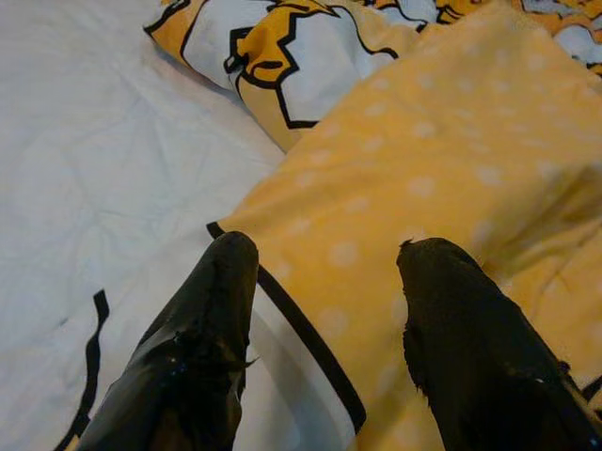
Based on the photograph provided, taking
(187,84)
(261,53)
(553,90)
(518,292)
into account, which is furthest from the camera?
(187,84)

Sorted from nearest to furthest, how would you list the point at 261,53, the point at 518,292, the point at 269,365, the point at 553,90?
1. the point at 269,365
2. the point at 518,292
3. the point at 553,90
4. the point at 261,53

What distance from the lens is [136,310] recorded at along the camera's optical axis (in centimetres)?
17.6

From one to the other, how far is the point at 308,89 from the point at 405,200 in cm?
12.4

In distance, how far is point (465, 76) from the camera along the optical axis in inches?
8.93

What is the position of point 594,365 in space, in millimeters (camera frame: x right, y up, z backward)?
(125, -59, -160)

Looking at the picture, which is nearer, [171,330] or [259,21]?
[171,330]

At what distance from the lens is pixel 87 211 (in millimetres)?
254

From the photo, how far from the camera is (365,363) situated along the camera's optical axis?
14.1cm

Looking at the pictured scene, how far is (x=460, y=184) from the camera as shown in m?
0.170

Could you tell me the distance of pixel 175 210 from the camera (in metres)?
0.252

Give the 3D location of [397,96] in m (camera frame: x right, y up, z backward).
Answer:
(0.056, 0.074, -0.216)

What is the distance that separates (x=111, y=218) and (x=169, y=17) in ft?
0.710

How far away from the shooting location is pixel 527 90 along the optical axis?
0.754ft

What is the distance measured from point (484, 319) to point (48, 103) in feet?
1.294

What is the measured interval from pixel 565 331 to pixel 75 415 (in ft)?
0.719

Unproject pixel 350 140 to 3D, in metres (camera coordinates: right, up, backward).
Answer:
(0.027, 0.045, -0.202)

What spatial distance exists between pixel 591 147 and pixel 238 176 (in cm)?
20.6

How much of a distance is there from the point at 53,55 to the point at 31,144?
15.6cm

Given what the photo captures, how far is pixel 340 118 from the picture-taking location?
0.215 metres

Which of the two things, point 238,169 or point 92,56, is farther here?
point 92,56

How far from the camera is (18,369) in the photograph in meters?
0.191

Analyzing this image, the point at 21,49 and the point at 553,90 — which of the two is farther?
the point at 21,49
